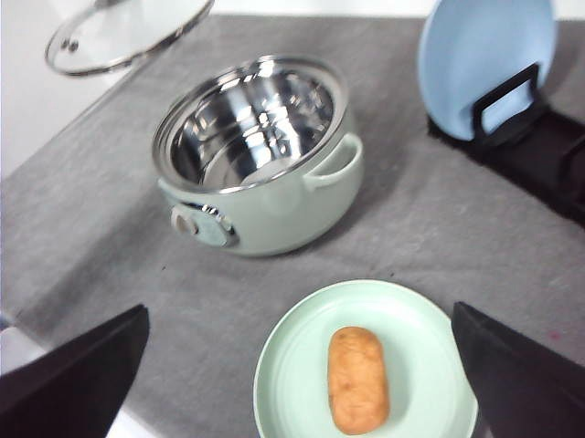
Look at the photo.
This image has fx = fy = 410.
distant one of the sage-green steamer near (266, 147), the blue plate near (484, 55) = the sage-green steamer
nearest pick (the spot at (203, 157), the orange-brown potato near (358, 378)) = the orange-brown potato near (358, 378)
the blue plate near (484, 55) distance from the black dish rack near (539, 155) = 14.0 cm
the spot at (380, 306) camera range = 42.9 cm
the black dish rack near (539, 155) camera range = 49.9 cm
